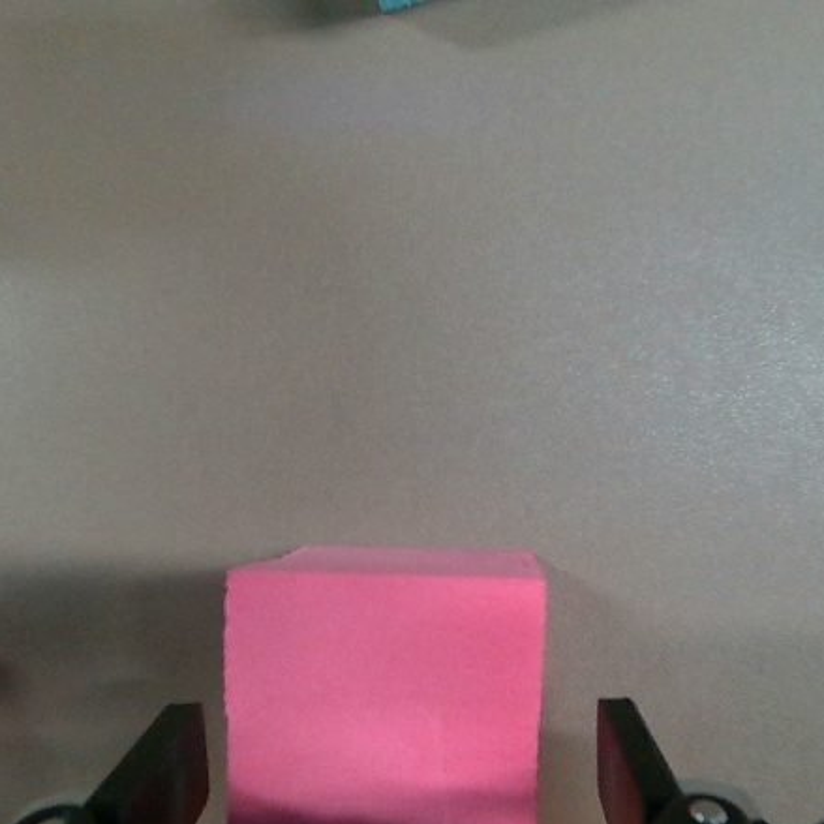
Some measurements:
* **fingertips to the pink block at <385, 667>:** 3.8 centimeters
